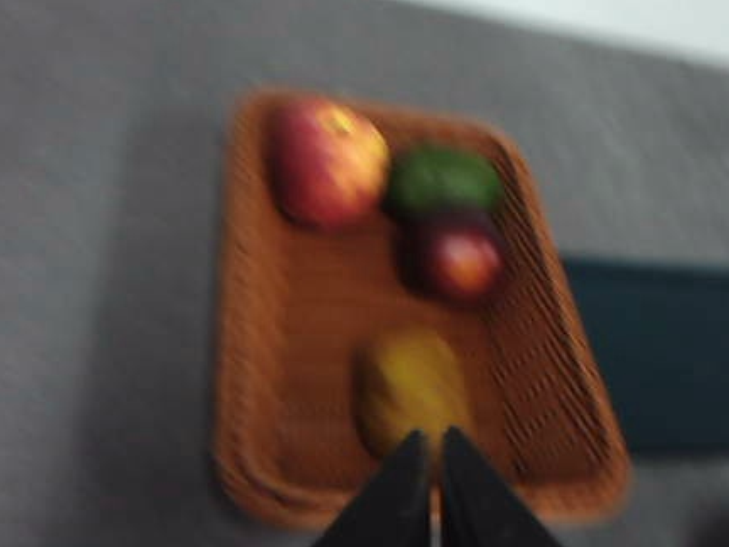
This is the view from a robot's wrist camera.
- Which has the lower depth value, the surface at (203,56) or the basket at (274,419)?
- the basket at (274,419)
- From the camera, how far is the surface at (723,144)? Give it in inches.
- 29.0 in
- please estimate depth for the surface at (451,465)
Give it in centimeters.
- 10.6 cm
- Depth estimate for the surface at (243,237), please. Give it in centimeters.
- 40.4 cm
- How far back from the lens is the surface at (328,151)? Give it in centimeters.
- 44.7 cm
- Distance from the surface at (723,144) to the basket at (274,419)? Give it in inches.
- 22.3 in
